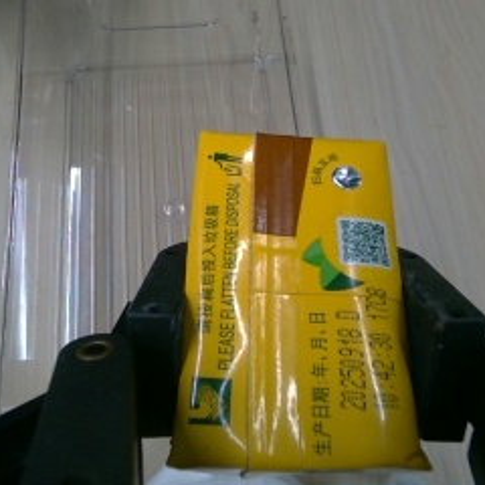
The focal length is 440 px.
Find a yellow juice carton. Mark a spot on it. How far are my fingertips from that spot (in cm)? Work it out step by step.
Where the fingertips would meet: pixel (276, 268), depth ≈ 11.2 cm
Yellow juice carton: pixel (294, 401), depth ≈ 7.2 cm
Forward = object depth - fingertip depth = 7.2 - 11.2 = -4.0 cm
Right of the fingertips ≈ 0.0 cm
Down from the fingertips ≈ 1.9 cm
Distance = √(forward² + right² + down²) = √((-4.0)² + 0.0² + 1.9²) = 4.4 cm
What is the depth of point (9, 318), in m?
0.279
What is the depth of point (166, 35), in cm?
35.5
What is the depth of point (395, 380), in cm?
7.4
